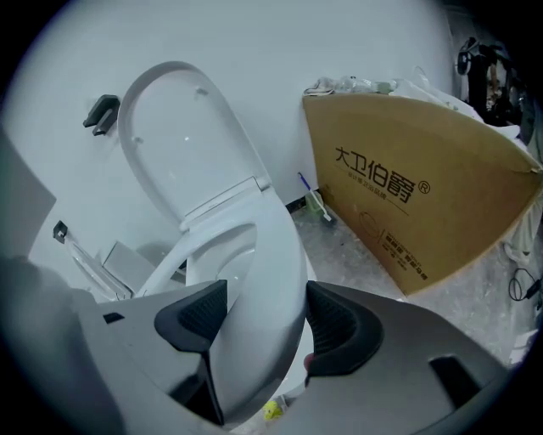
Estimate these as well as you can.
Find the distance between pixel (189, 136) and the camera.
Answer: 31.0 cm.
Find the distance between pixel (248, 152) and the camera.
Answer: 36.4 cm.
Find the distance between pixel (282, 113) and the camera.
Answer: 48.8 cm.
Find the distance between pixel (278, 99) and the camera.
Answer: 44.4 cm.
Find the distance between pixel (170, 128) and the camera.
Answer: 28.1 cm.
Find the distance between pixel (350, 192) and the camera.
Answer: 50.7 cm.
